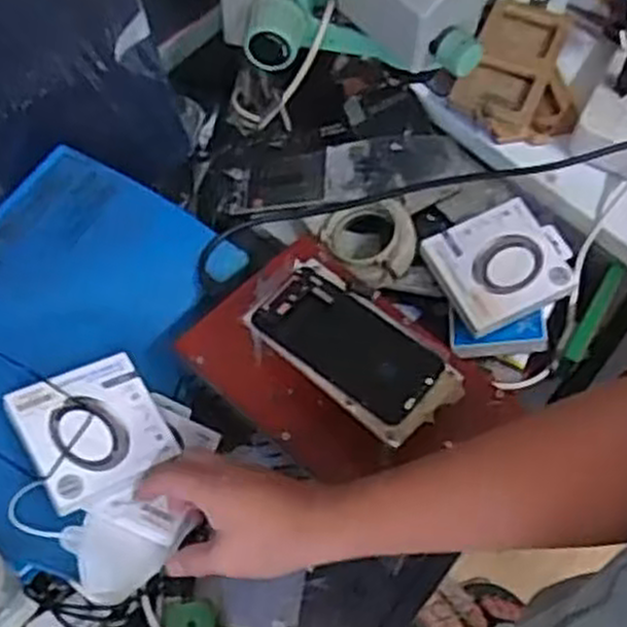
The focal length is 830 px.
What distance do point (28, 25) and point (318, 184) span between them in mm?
325

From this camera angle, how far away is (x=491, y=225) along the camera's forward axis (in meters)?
0.778

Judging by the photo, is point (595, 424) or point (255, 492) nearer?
point (595, 424)

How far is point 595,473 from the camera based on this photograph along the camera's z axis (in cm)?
46.9

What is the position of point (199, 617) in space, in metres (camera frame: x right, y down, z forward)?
(-0.089, 0.237, 0.629)

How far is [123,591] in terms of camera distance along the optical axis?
62.9cm

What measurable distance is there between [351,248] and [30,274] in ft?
1.053

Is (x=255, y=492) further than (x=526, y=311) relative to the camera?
No

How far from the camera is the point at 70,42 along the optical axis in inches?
24.11

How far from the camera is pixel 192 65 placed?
3.066 feet

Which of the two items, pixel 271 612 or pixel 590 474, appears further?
pixel 271 612

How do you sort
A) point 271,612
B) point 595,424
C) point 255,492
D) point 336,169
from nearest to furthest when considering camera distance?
1. point 595,424
2. point 255,492
3. point 271,612
4. point 336,169

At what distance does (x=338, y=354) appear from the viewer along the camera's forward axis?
2.058 ft

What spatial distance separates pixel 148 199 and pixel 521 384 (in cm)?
37.2

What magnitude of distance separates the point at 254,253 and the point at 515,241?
260mm

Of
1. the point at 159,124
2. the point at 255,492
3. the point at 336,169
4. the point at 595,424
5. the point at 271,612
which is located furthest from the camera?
the point at 336,169

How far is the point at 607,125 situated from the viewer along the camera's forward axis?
2.552 ft

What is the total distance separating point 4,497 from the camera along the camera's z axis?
632 mm

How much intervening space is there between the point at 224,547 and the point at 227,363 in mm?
175

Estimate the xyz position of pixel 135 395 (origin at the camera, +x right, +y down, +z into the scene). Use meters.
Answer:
(-0.148, 0.068, 0.682)

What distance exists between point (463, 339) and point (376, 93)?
0.275m

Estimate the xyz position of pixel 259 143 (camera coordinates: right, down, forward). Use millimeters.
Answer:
(-55, -172, 853)

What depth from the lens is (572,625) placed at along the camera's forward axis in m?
0.408
